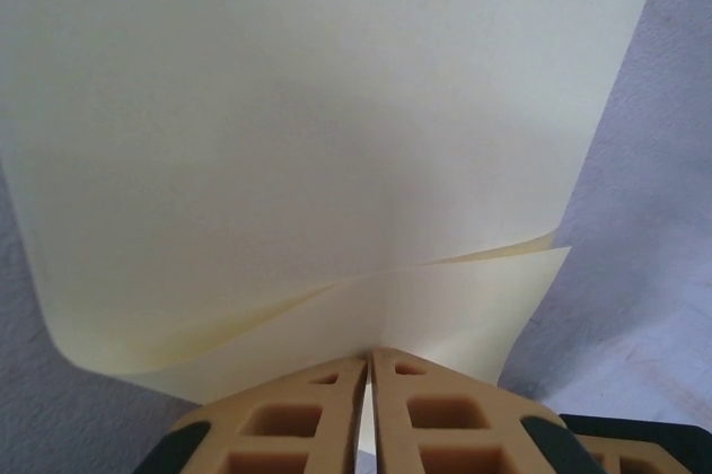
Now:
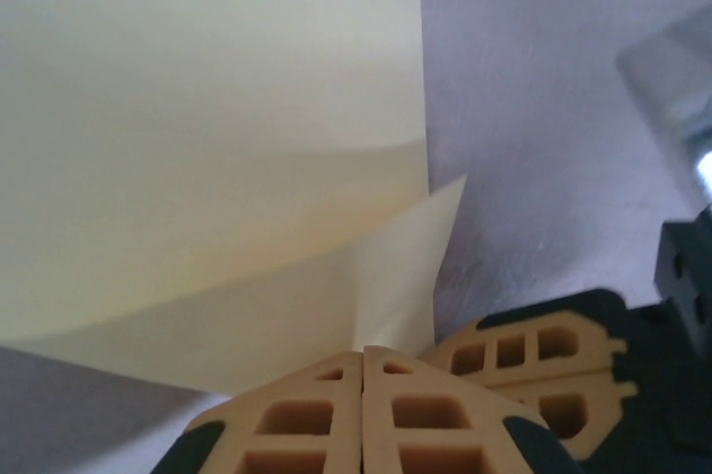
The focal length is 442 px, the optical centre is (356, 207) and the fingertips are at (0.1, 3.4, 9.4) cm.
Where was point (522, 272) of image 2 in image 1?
[596, 331]
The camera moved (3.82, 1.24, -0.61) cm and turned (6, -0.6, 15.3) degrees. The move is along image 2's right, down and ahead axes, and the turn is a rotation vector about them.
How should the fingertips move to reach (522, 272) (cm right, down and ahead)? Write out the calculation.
In image 1: (596, 331)
Lens distortion: small
Without the rotation = (596, 331) rotated by (-6, 0.6, -15.3) degrees = (640, 311)
Shift in x = 640 - 522 = 118 px
Pixels from centre = 640 - 356 = 284 px
Depth = (focal length * move right - pixels from centre * move ahead) / shift = (442 * 3.82 - 284 * (-0.61)) / 118 = (1688.44 - (-173.24)) / 118 = 1861.68 / 118 = 15.8 cm
Right of the camera = (x - centre x) * depth / focal length = (522 - 356) * 15.8 / 442 = 5.9 cm
Down from the camera = (y - centre y) * depth / focal length = (272 - 207) * 15.8 / 442 = 2.3 cm
Offset = (right, down, depth) - fingertips = (5.9, 2.3, 15.8) - (0.1, 3.4, 9.4) = (5.8, -1.1, 6.4) cm
Would the fingertips close on that exact spot? no
